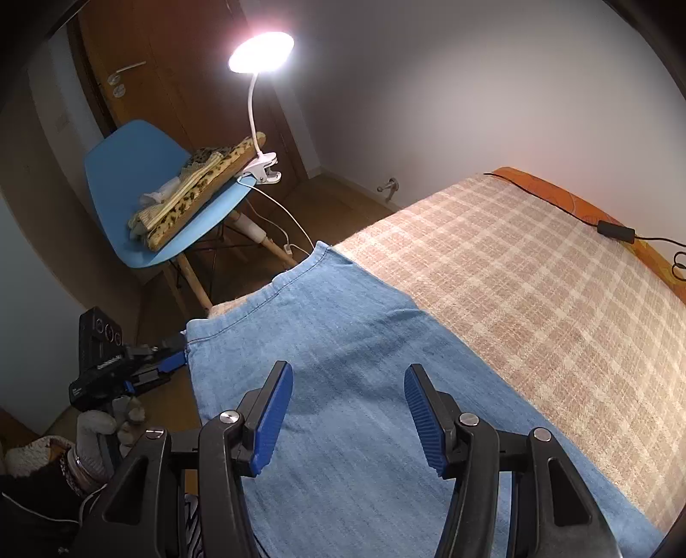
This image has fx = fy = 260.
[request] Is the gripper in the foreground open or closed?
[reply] The gripper is open, with a clear gap between its two jaws.
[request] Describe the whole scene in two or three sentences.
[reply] A blue denim item is spread over a bed with a beige and white checked cover, and a black gripper with blue pads is in the foreground. Behind it, a blue chair holds a pile of fabric items, with a lit white clip-on lamp attached to it. A second handheld gripper is on the left, and a wooden door and a pale wall are in the background.
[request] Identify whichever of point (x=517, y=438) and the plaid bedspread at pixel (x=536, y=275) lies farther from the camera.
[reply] plaid bedspread at pixel (x=536, y=275)
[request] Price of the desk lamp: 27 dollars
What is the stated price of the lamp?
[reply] The lamp's stated price is 27 dollars.
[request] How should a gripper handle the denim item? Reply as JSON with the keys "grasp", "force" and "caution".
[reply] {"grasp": "pinch a single edge or fold of the fabric", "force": "firm enough that the cloth does not slip", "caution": "avoid catching the cover underneath"}
